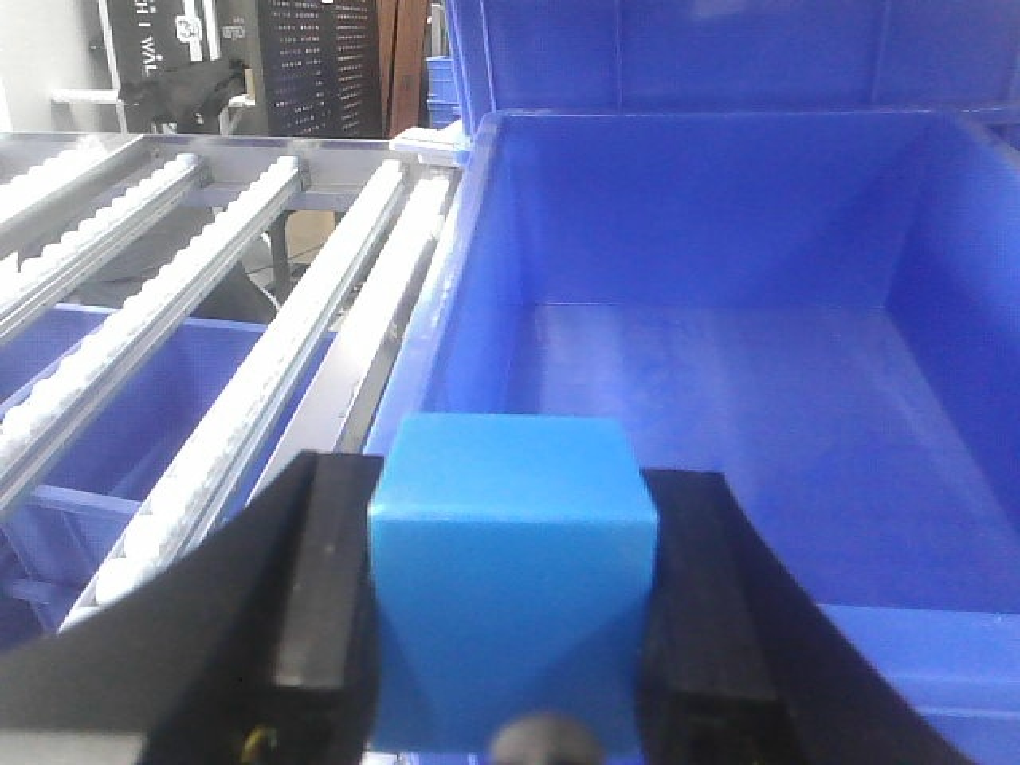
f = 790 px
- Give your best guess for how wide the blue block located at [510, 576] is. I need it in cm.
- Around 3.1 cm across.
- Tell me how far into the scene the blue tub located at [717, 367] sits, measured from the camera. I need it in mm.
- 595 mm or so.
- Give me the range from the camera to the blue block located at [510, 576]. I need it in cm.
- It's roughly 8.9 cm from the lens.
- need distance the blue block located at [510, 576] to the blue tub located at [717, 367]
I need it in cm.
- Around 53.4 cm.
